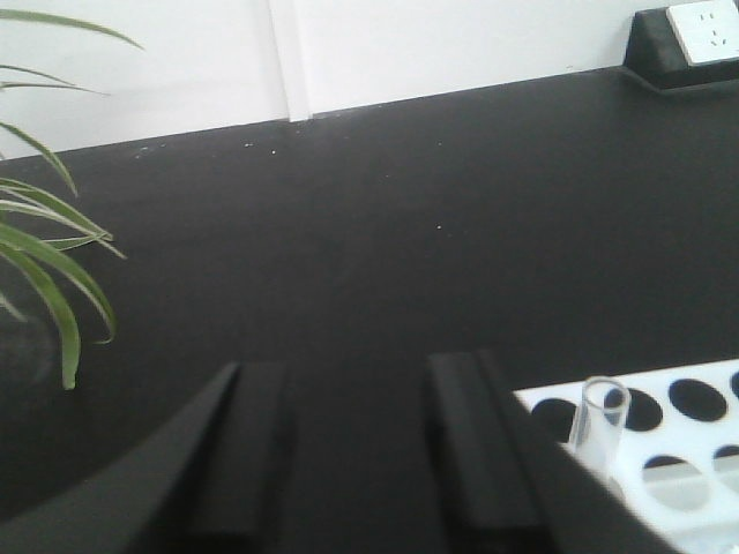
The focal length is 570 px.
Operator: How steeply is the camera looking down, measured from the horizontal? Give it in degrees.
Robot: about 42 deg
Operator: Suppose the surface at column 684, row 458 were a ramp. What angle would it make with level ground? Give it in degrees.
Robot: about 7 deg
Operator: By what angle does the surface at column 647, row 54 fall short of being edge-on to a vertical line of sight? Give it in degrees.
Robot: about 9 deg
